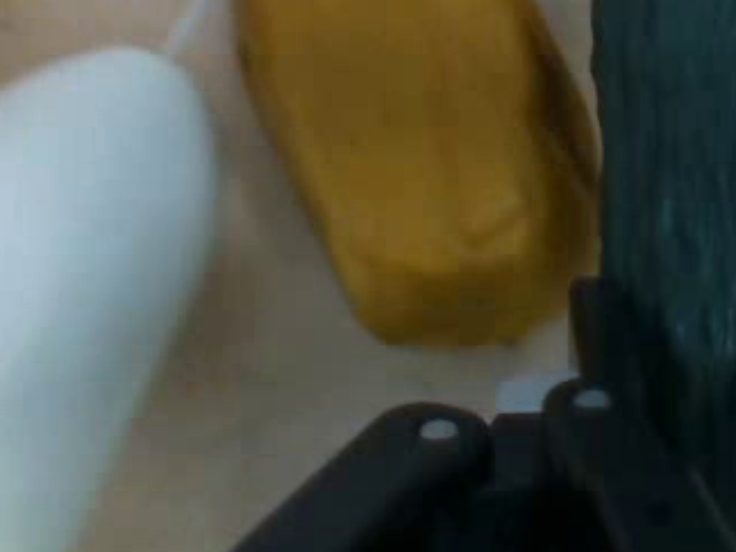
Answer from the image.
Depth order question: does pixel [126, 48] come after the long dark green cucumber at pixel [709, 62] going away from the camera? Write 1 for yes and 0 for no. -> 1
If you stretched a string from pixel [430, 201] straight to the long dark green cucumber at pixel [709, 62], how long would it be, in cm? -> 6.5 cm.
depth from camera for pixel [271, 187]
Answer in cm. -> 27.8 cm.
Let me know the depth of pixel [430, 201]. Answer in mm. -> 228 mm.
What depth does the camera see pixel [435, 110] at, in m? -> 0.227 m.
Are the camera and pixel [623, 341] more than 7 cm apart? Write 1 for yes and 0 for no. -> 1
